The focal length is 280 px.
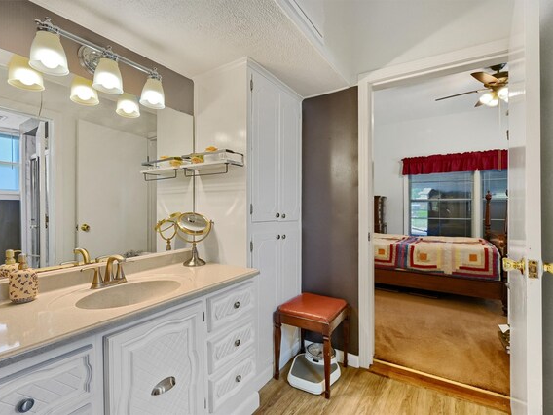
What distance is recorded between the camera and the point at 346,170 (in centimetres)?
220

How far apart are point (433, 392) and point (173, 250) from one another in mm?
1950

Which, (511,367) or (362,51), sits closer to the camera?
(511,367)

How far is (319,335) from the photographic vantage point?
2.32 m

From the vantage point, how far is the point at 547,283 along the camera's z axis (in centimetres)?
116

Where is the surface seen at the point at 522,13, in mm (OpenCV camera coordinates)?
(914, -725, 1077)

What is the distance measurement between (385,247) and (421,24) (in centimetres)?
270

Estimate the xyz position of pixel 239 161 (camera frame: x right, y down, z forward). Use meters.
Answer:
(-0.23, -0.29, 1.72)

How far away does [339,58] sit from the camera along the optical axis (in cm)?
196

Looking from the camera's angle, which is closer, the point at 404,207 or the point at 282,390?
the point at 282,390

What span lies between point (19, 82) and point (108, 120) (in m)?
0.41

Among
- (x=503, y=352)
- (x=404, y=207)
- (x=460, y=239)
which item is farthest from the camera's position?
(x=404, y=207)

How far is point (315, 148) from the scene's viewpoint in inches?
91.5

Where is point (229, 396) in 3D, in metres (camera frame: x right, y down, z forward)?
(-0.25, 0.97, 1.42)

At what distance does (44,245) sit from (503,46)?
2726 millimetres

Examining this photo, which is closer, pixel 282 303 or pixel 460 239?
pixel 282 303

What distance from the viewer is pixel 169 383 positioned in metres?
1.11

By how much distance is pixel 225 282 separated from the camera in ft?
4.51

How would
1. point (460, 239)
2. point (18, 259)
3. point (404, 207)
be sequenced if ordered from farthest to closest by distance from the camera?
point (404, 207) → point (460, 239) → point (18, 259)

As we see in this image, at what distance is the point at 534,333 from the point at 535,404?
0.23 metres

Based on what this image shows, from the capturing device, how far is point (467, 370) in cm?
211

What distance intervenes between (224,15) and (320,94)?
115cm

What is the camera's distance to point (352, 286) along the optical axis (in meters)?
2.17
